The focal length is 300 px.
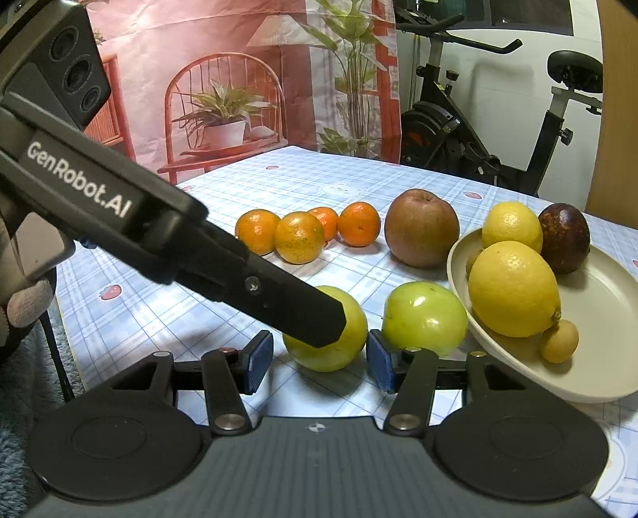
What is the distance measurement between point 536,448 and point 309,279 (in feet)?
0.68

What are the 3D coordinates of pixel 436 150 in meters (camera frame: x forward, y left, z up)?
(1.082, -0.491, 0.466)

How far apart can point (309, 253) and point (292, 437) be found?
7.48 inches

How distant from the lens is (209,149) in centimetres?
89.6

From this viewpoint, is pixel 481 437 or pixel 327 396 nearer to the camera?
pixel 481 437

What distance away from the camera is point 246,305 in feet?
0.29

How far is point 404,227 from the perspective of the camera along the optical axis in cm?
21.7

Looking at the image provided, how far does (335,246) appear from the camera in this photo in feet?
0.90

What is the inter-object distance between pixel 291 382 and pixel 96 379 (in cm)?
13.5

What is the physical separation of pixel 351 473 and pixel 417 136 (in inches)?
53.16

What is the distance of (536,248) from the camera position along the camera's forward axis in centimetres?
17.7

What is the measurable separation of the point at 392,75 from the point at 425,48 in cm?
50.6

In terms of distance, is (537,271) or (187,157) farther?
(187,157)

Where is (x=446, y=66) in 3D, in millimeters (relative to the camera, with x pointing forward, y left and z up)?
(1140, -649, 990)

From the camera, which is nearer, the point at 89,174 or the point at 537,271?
the point at 89,174

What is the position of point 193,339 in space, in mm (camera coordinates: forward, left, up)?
(185, 83, -50)

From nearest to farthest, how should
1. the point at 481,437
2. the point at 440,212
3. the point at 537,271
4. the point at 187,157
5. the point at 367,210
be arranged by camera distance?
1. the point at 481,437
2. the point at 537,271
3. the point at 440,212
4. the point at 367,210
5. the point at 187,157

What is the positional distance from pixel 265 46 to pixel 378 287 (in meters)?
0.95

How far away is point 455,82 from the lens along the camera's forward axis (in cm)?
113.9

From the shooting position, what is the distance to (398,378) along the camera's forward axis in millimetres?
94

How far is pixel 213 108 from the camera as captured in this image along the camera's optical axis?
2.723 ft

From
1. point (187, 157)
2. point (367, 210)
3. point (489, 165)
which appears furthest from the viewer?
point (187, 157)

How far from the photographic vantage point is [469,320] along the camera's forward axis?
14.4cm
